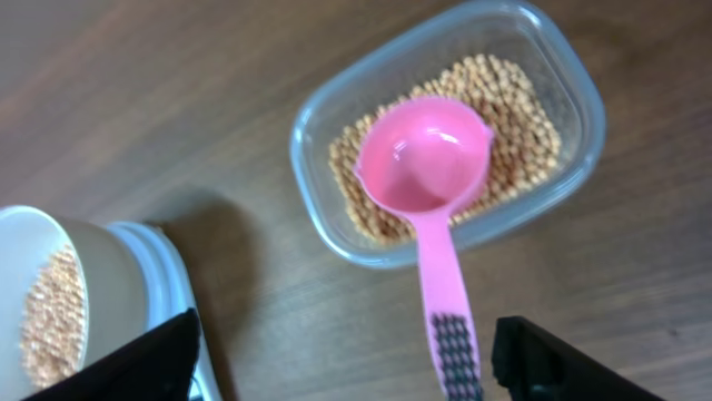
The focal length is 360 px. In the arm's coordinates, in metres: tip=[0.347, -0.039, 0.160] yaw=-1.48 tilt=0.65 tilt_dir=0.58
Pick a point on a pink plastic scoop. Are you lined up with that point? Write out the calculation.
Pink plastic scoop: at (424, 160)
Spot straight below the gripper: (434, 281)
Gap right in the image ≈ 0.003 m
Gap up in the image ≈ 0.073 m
Image right, in the arm's axes = (cos(yaw), sin(yaw)) = (cos(-1.48), sin(-1.48)) = (0.091, -0.996)
Image up, in the arm's axes = (-sin(yaw), cos(yaw)) = (0.996, 0.091)
Move = gap right × image right + gap up × image up = 0.003 × (0.091, -0.996) + 0.073 × (0.996, 0.091) = (0.073, 0.004) m
New position = tip + move = (0.347, -0.039) + (0.073, 0.004) = (0.420, -0.035) m
Length of the move = √(0.073² + 0.004²) = 0.073 m
Lined up (within 0.02 m)? 0.073 ≥ 0.02, so no
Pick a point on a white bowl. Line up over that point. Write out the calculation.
White bowl: at (36, 233)
Spot straight below the gripper: (434, 281)
Gap right in the image ≈ -0.324 m
Gap up in the image ≈ 0.034 m
Image right, in the arm's axes = (cos(yaw), sin(yaw)) = (cos(-1.48), sin(-1.48)) = (0.091, -0.996)
Image up, in the arm's axes = (-sin(yaw), cos(yaw)) = (0.996, 0.091)
Move = gap right × image right + gap up × image up = -0.324 × (0.091, -0.996) + 0.034 × (0.996, 0.091) = (0.004, 0.326) m
New position = tip + move = (0.347, -0.039) + (0.004, 0.326) = (0.351, 0.287) m
Length of the move = √(0.004² + 0.326²) = 0.326 m
Lined up before the move (within 0.02 m)? 0.326 ≥ 0.02, so no
